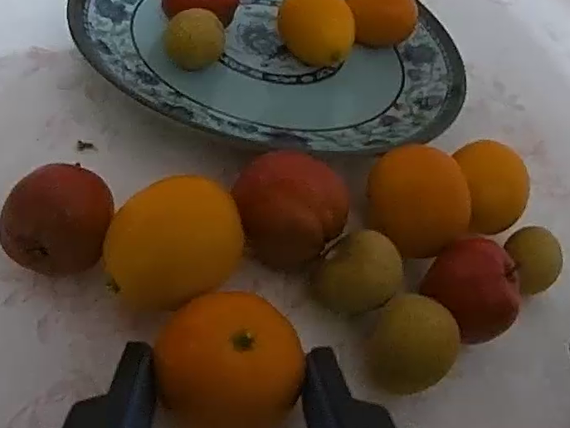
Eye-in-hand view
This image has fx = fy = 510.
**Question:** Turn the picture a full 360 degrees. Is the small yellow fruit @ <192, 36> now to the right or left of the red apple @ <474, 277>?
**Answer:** left

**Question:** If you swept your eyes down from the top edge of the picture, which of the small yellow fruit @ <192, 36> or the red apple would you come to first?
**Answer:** the small yellow fruit

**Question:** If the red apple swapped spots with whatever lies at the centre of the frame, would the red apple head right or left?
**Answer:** left

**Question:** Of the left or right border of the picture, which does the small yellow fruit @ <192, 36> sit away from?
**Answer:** right

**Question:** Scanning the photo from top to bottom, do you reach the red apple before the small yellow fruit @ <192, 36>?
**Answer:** no

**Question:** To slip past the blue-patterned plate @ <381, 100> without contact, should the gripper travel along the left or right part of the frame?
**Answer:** left

